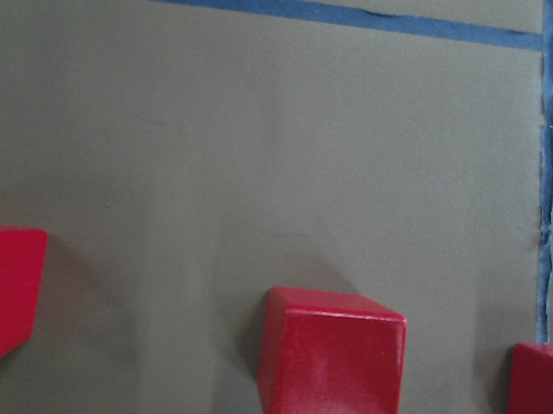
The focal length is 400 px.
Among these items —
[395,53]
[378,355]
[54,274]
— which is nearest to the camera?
[378,355]

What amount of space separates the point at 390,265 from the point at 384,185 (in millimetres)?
42

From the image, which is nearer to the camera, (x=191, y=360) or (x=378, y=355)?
(x=378, y=355)

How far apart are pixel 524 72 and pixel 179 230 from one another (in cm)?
20.7

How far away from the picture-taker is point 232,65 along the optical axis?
0.20m

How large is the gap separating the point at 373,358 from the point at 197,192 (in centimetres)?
10.8

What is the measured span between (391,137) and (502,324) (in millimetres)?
118

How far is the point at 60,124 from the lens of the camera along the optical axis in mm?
187

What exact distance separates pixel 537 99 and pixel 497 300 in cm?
11.5

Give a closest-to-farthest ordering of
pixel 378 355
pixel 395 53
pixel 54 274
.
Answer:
pixel 378 355, pixel 54 274, pixel 395 53

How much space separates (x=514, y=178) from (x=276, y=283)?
0.471ft

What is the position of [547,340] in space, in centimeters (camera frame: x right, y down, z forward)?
(14.9, 7.2, 22.0)

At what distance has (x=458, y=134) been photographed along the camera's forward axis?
8.54 inches

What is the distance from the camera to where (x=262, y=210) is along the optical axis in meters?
0.20

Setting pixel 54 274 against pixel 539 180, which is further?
pixel 539 180

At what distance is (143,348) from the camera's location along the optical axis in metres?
0.19

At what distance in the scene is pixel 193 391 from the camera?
0.19m

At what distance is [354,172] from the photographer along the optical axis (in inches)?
8.17

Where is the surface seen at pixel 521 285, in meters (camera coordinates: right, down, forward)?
(0.134, 0.041, 0.219)

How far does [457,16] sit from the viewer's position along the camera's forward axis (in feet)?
0.72

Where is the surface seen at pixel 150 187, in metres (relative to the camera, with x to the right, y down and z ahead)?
(-0.060, -0.010, 0.192)

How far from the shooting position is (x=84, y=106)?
189mm

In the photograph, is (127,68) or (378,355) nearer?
(378,355)
